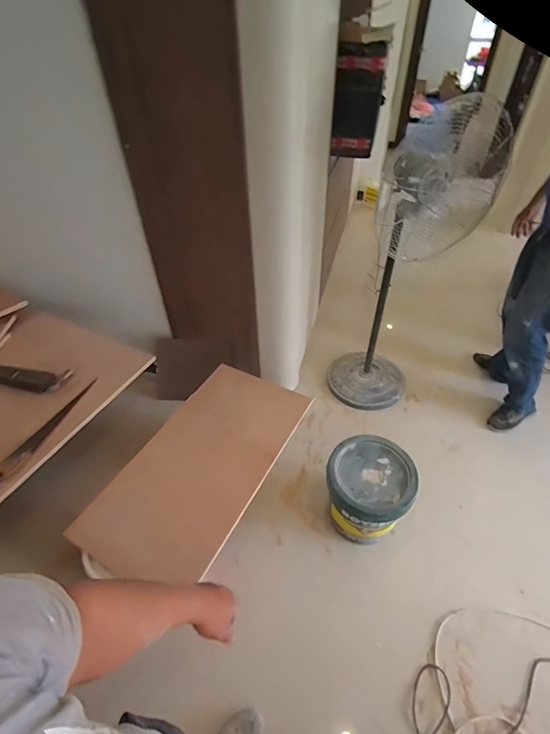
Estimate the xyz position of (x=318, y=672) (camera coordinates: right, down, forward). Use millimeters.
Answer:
(136, 952, 1165)

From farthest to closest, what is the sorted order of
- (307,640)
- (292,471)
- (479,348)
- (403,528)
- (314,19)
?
(479,348), (292,471), (403,528), (307,640), (314,19)

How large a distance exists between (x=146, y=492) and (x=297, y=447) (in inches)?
29.88

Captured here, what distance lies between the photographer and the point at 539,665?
1.143 metres

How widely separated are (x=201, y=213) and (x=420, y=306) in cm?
125.3

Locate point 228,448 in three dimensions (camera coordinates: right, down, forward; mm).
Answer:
(-157, 272, 1253)

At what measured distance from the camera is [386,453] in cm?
131.8

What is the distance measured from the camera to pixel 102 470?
1.750 meters

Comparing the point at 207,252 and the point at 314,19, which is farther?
the point at 207,252

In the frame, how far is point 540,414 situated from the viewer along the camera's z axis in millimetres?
1779

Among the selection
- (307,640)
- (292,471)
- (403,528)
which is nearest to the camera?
(307,640)

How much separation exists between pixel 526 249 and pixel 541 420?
2.651ft

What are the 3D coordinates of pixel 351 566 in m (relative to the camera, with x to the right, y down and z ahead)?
(0.273, 0.710, 1.333)

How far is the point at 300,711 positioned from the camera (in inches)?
43.56

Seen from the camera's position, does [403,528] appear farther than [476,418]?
No

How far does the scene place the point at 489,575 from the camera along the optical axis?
1.312 metres

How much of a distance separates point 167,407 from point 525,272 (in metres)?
1.655

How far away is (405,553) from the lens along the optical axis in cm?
135.1

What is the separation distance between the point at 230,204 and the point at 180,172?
0.863 ft

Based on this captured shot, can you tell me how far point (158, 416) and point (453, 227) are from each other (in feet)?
5.006

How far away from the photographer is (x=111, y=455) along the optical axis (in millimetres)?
1753

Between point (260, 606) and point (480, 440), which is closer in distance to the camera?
point (260, 606)

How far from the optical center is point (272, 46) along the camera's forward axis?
0.992m
